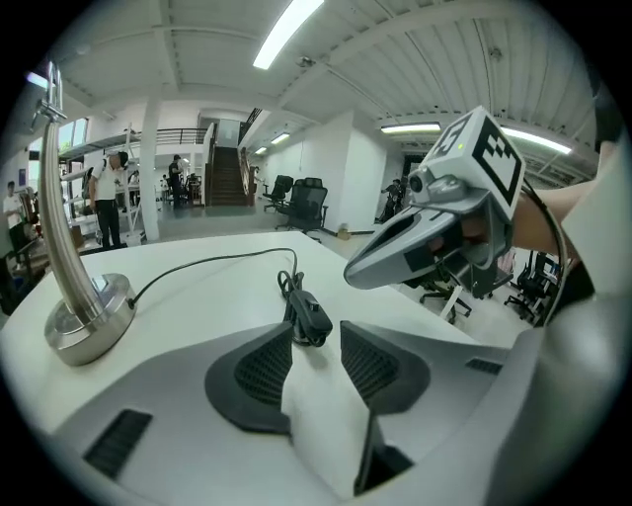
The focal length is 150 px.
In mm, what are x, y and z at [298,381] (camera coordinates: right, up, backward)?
(-16, -122, -112)

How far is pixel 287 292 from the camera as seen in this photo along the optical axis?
19.6 cm

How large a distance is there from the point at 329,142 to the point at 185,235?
370.0 cm

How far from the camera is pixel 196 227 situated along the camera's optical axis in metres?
2.665

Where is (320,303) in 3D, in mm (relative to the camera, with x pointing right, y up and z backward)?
(6, -79, -214)

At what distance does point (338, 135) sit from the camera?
2820 millimetres

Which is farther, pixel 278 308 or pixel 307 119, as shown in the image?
pixel 307 119

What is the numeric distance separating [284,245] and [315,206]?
2.227 metres

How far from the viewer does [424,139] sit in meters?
2.710

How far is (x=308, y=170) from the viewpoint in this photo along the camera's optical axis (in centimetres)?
377.4

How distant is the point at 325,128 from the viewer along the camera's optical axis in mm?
3063

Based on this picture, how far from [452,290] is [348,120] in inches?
140.38

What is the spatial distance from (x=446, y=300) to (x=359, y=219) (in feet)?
8.715

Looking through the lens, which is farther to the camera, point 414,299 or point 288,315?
point 414,299

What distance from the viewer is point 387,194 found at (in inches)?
156.67

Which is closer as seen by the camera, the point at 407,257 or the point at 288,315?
the point at 407,257

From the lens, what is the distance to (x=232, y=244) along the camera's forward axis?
0.348m

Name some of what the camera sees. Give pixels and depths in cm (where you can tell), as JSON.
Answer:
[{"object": "thin black cord", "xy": [208, 261]}, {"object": "thin curved metal stem", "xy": [59, 208]}, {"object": "black inline switch", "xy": [308, 319], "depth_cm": 12.9}]
